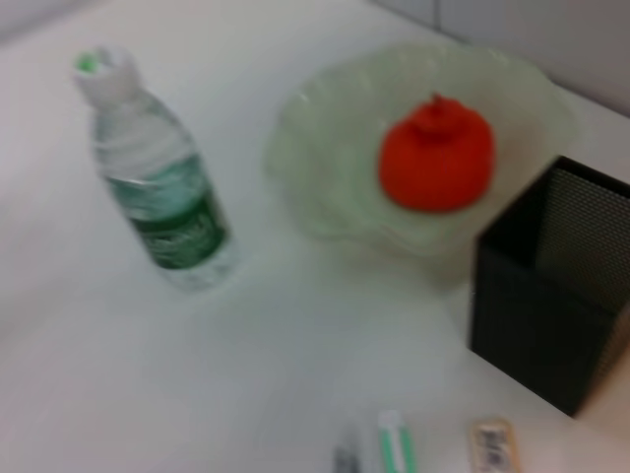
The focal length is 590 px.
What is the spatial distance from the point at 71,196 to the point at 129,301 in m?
0.14

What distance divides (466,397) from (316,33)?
0.41 m

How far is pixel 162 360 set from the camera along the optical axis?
391 mm

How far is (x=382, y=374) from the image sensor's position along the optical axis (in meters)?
0.36

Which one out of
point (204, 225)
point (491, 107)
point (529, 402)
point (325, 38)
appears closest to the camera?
point (529, 402)

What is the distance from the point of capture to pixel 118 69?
1.028ft

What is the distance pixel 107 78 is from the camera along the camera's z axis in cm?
31.3

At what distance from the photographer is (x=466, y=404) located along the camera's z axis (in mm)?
343

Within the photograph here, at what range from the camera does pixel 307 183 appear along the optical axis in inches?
18.02

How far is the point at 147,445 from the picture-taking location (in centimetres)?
35.6

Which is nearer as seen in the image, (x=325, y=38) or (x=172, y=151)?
(x=172, y=151)

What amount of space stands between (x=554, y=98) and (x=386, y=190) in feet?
0.48

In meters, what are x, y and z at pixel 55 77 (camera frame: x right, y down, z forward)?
(-0.278, -0.168, 0.629)

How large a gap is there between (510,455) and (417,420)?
5.2 centimetres

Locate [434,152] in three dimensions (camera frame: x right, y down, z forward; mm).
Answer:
(77, -59, 408)

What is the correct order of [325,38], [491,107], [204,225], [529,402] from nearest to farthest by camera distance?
[529,402] < [204,225] < [491,107] < [325,38]

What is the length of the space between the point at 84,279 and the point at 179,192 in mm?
134

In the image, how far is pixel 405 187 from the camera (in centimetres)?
42.5

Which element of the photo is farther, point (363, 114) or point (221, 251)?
point (363, 114)

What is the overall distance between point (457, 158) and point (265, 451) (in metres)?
0.23

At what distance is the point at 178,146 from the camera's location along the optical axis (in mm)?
355

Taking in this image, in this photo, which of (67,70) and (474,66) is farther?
(67,70)

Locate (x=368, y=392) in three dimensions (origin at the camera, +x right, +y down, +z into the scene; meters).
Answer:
(0.028, 0.092, 0.356)
